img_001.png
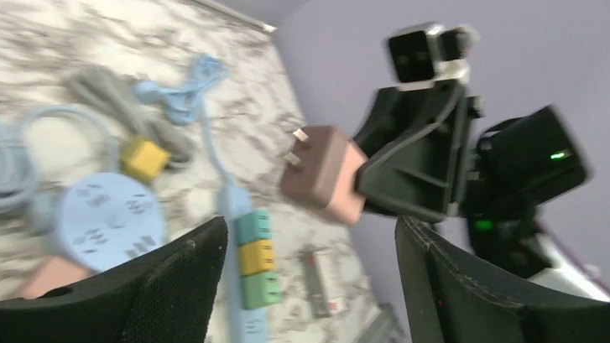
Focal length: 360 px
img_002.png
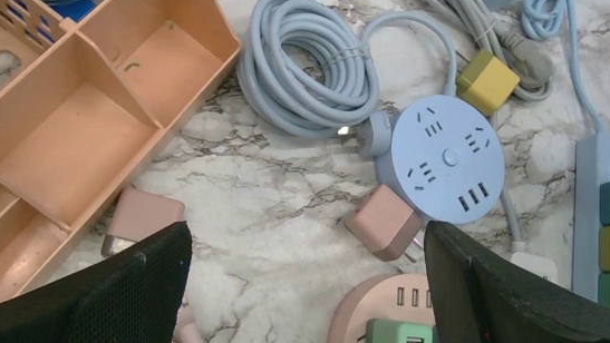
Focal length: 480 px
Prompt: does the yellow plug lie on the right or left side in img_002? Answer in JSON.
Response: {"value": "right"}

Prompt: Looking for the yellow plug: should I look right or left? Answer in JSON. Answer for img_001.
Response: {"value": "left"}

